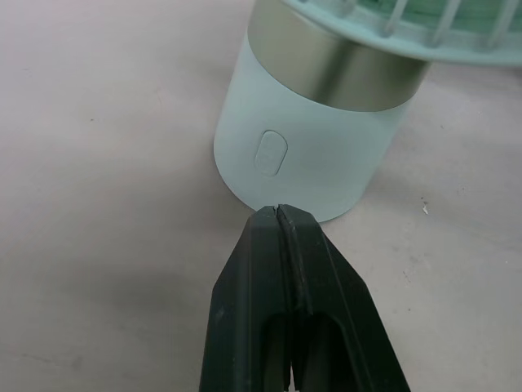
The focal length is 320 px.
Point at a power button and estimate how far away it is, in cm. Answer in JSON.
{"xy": [271, 152], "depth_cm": 12.0}
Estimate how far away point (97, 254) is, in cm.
11.8
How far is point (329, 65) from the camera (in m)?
0.09
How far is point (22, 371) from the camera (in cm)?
9.7
